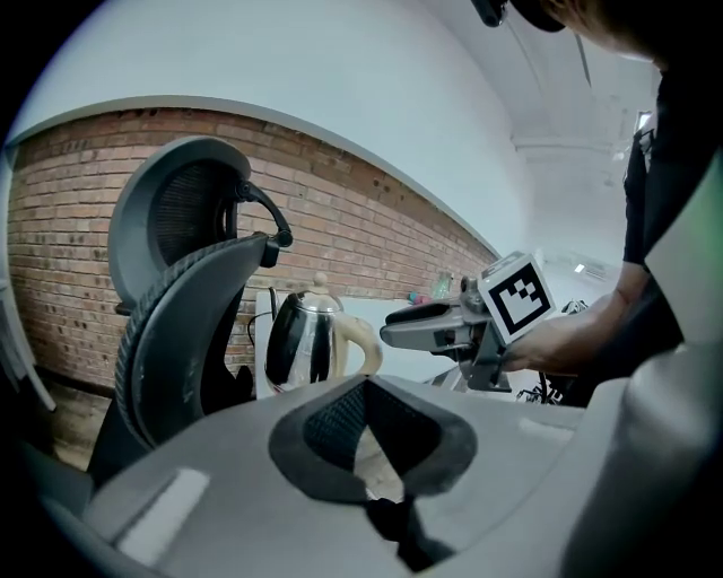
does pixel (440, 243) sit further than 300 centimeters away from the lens No.
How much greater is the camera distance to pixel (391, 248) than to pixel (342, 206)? Roughly 23.7 centimeters.
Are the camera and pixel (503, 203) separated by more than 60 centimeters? Yes.
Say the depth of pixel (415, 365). Roughly 49.8 centimeters.
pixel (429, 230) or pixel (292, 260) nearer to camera Pixel (292, 260).
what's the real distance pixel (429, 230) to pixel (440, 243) Roughly 16.8 centimeters.
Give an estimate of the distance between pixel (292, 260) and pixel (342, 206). Roughly 35.1 centimeters.
